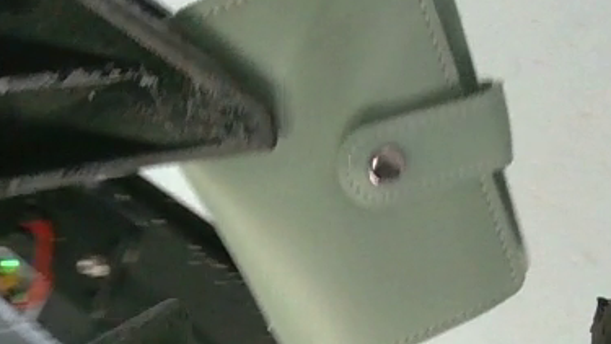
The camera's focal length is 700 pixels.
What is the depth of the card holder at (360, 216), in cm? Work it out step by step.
True size: about 8.3 cm
Edges: (211, 218), (500, 85)
Size in pixels = sqrt((500 - 211)^2 + (218 - 85)^2) = 318 px
Distance = focal length * true size / size in pixels = 700 * 8.3 / 318 = 18.3 cm
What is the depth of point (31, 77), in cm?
15.7
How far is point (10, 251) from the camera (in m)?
0.467
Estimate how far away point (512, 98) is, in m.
0.356
